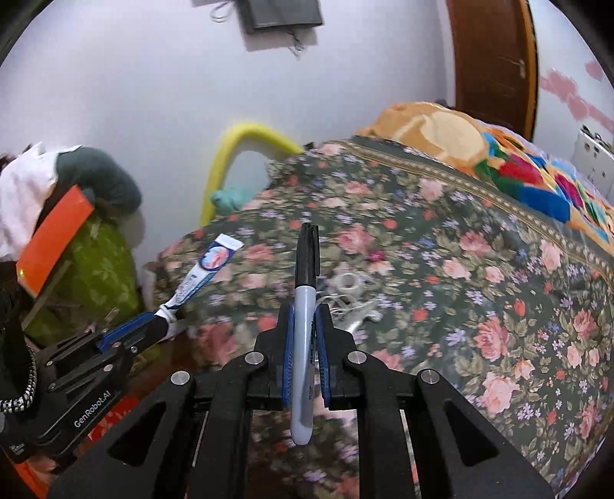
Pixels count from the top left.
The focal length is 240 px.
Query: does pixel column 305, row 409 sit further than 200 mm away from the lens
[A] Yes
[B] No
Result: [B] No
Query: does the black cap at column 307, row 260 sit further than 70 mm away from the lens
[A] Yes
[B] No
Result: [A] Yes
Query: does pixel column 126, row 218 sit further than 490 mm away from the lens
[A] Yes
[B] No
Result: [A] Yes
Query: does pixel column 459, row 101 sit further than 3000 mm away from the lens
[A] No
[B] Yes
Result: [A] No
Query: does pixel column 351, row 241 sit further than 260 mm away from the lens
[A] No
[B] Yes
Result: [B] Yes
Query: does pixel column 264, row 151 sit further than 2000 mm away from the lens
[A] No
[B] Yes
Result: [A] No
